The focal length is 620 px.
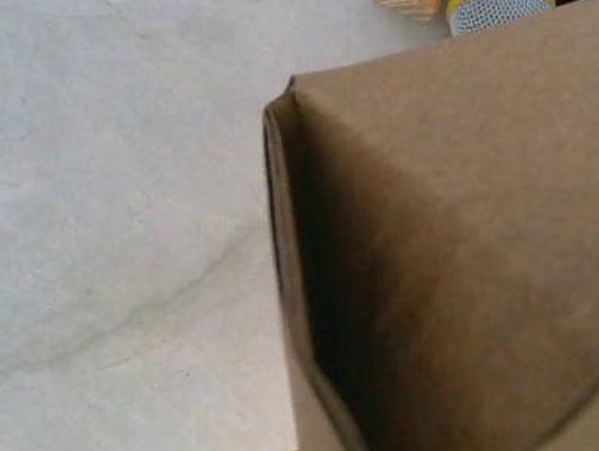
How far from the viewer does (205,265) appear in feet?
0.906

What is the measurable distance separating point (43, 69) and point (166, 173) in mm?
63

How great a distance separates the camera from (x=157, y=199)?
272 mm

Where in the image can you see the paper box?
[573, 227]

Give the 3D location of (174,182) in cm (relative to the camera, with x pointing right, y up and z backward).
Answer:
(-5.4, 1.9, -27.4)

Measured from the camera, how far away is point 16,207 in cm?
25.6

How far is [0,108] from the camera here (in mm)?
256

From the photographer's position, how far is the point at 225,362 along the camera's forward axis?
27.6 centimetres

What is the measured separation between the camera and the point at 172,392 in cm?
26.9

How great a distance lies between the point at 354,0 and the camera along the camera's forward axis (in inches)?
12.03

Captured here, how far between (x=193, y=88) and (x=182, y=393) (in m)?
0.134

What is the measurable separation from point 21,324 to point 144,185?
2.91 inches

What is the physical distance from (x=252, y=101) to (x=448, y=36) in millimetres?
114

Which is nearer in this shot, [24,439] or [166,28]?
[24,439]

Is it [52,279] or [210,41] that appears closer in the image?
[52,279]

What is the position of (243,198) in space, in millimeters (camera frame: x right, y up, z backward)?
(-25, 12, -283)

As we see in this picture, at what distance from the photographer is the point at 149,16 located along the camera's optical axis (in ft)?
0.904
